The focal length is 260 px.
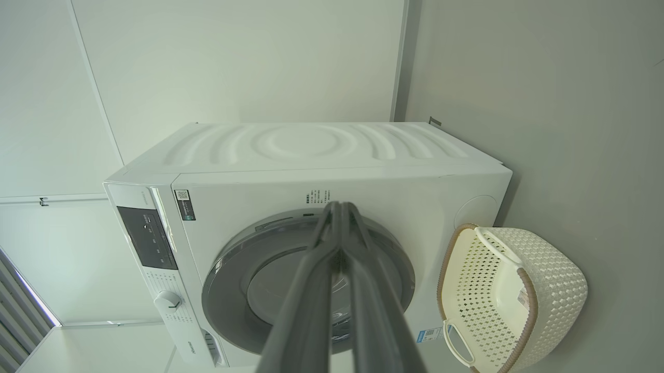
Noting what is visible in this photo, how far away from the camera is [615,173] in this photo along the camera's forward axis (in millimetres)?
323
